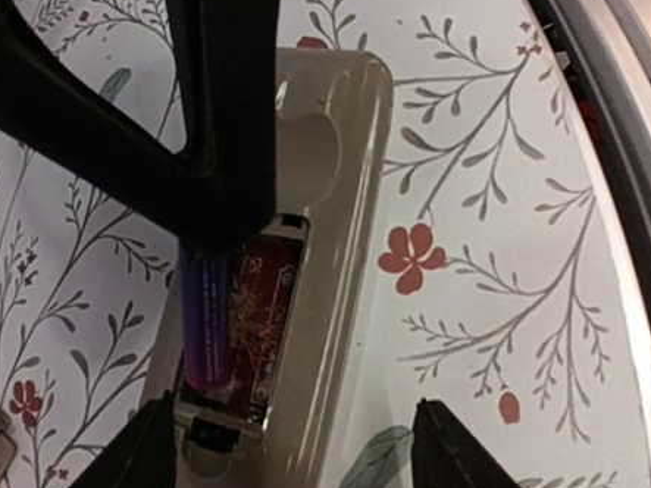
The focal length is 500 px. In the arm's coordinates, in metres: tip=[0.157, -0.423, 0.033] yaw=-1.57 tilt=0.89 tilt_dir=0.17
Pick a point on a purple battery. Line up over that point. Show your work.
Purple battery: pixel (203, 274)
Going straight down, the gripper lands at: (301, 421)
Gap right in the picture: about -0.014 m
Gap up in the picture: about 0.030 m
Picture right, in the arm's axes = (cos(yaw), sin(yaw)) = (cos(-1.57), sin(-1.57)) = (0.001, -1.000)
Picture up, in the arm's axes = (-sin(yaw), cos(yaw)) = (1.000, 0.001)
Move = gap right * picture right + gap up * picture up = -0.014 * (0.001, -1.000) + 0.030 * (1.000, 0.001) = (0.030, 0.014) m
Goal = tip + move = (0.157, -0.423) + (0.030, 0.014) = (0.187, -0.409) m
Length of the move = sqrt(0.030^2 + 0.014^2) = 0.033 m
Lined up to begin with (within 0.02 m)? 0.033 >= 0.02, so no
